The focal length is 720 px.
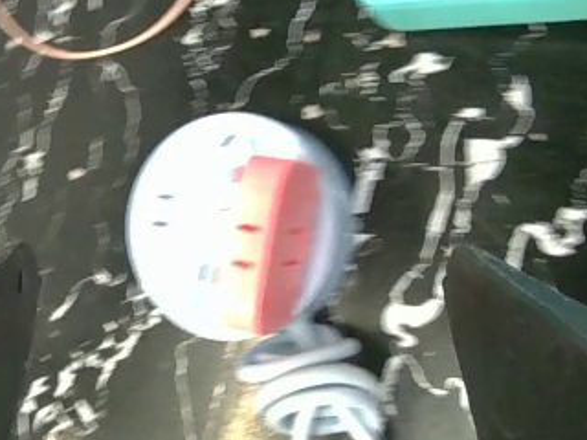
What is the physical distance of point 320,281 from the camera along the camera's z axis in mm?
299

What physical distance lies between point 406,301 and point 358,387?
4.7 centimetres

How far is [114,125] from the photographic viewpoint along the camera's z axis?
14.71 inches

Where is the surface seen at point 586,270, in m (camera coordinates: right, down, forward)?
(0.115, 0.019, 0.293)

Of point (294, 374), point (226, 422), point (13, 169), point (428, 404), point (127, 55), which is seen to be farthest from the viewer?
point (13, 169)

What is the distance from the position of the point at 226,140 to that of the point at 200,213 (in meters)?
0.035

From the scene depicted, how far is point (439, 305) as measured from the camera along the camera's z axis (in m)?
0.313

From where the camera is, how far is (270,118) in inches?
13.45

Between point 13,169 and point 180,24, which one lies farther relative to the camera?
point 13,169

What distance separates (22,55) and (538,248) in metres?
0.292

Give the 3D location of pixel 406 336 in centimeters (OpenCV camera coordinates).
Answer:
(4.8, 5.0, 31.8)

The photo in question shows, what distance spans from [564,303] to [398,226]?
210mm

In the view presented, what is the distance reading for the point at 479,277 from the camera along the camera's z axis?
13.0 cm

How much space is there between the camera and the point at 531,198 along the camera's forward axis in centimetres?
30.0

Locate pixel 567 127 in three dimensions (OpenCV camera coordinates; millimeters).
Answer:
(111, -38, 295)

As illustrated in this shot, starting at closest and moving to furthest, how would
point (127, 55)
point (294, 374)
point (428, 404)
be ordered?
point (294, 374)
point (428, 404)
point (127, 55)

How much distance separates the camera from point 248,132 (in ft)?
1.031

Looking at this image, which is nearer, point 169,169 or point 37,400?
point 169,169

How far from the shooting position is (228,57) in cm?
35.0

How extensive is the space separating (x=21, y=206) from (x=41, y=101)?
0.060m

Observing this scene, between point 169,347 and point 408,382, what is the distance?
119mm

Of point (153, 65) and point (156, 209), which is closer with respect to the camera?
point (156, 209)

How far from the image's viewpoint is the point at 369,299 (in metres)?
0.324
